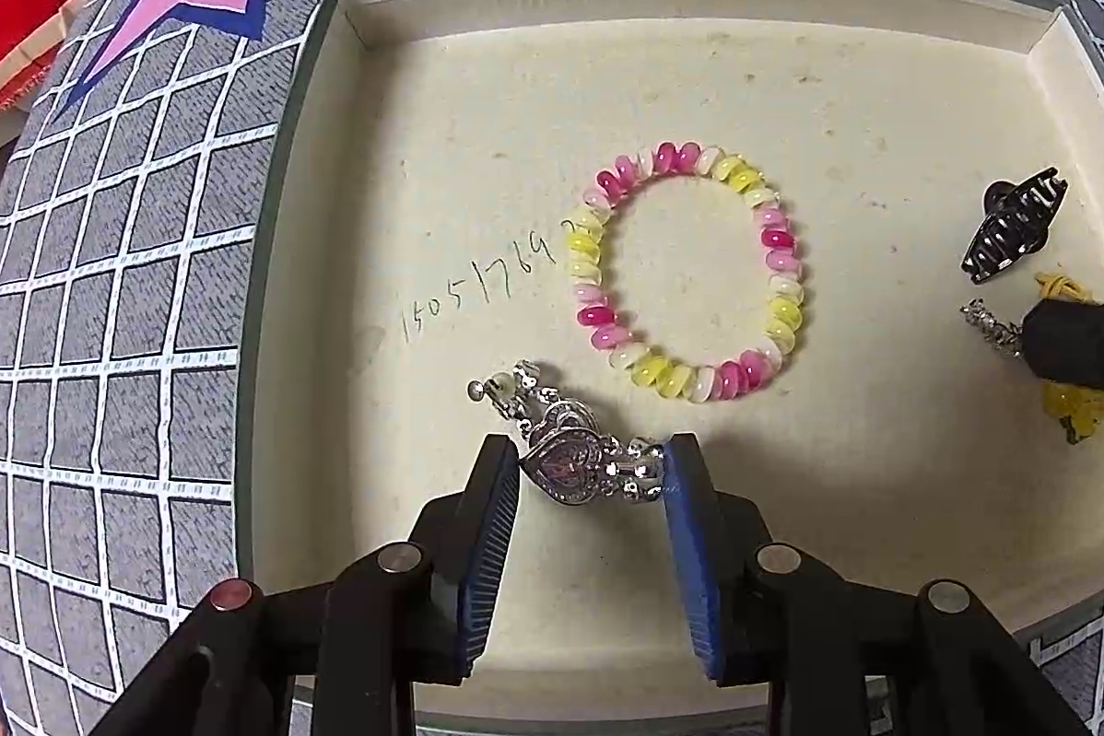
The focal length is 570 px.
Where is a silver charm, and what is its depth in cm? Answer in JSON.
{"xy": [577, 463], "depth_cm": 13.1}
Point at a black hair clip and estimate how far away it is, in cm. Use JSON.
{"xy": [1017, 214], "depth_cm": 13.3}
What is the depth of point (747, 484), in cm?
13.4
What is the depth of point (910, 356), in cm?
14.2
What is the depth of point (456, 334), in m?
0.149
